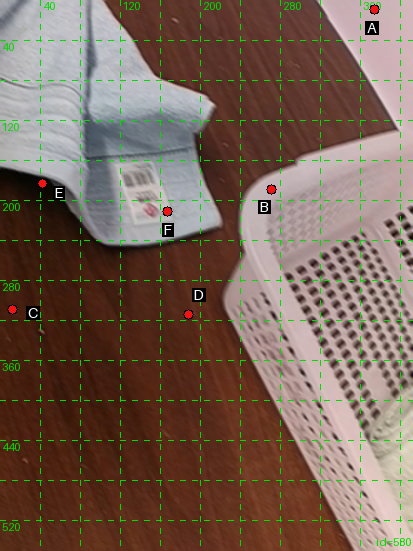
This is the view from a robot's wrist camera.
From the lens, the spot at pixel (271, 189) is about 21cm away.
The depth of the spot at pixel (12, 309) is 23cm.
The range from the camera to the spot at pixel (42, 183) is 27cm.
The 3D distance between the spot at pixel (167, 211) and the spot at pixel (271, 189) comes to 11cm.
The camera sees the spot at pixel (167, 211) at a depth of 30cm.
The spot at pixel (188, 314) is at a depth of 28cm.
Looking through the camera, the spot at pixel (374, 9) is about 51cm away.
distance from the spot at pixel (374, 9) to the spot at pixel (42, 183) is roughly 53cm
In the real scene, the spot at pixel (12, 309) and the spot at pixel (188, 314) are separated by 11cm, point to point.
